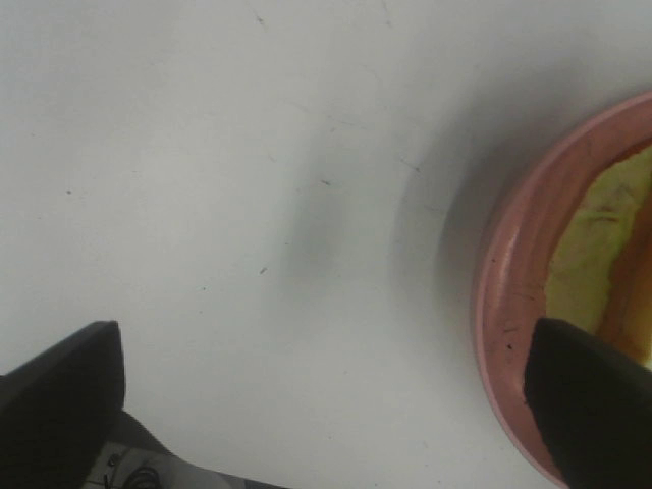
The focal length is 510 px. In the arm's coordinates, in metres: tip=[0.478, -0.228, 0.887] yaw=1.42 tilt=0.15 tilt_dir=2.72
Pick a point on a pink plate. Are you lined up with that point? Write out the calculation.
Pink plate: pixel (528, 223)
Where the gripper would land: (308, 228)
Gap right in the image ≈ 0.104 m
Gap up in the image ≈ 0.006 m
Image right, in the arm's axes = (cos(yaw), sin(yaw)) = (cos(1.42), sin(1.42)) = (0.150, 0.989)
Image up, in the arm's axes = (-sin(yaw), cos(yaw)) = (-0.989, 0.150)
Move = gap right × image right + gap up × image up = 0.104 × (0.150, 0.989) + 0.006 × (-0.989, 0.150) = (0.010, 0.104) m
Goal = tip + move = (0.478, -0.228) + (0.010, 0.104) = (0.488, -0.124) m
Length of the move = √(0.010² + 0.104²) = 0.104 m
Lined up (within 0.02 m)? 0.104 ≥ 0.02, so no
